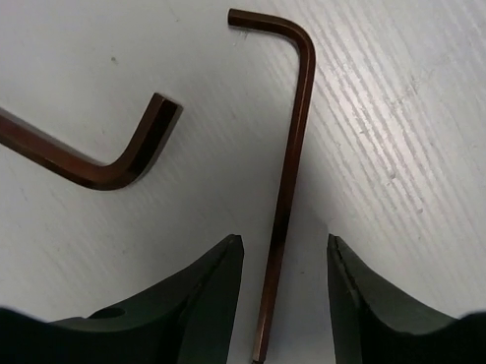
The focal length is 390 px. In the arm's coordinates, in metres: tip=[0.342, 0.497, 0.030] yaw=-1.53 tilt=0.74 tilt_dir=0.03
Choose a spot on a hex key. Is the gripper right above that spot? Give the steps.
Hex key: pixel (298, 128)
Going straight down, the gripper lands at: (284, 241)
Gap right in the image ~ 0.005 m
Gap up in the image ~ 0.045 m
Image right, in the arm's axes = (cos(yaw), sin(yaw)) = (cos(-1.53), sin(-1.53)) = (0.041, -0.999)
Image up, in the arm's axes = (-sin(yaw), cos(yaw)) = (0.999, 0.041)
Move = gap right * image right + gap up * image up = 0.005 * (0.041, -0.999) + 0.045 * (0.999, 0.041) = (0.045, -0.003) m
Goal = tip + move = (0.342, 0.497) + (0.045, -0.003) = (0.387, 0.494) m
Length of the move = sqrt(0.045**2 + (-0.003)**2) = 0.045 m
Lined up (within 0.02 m)? 0.045 >= 0.02, so no
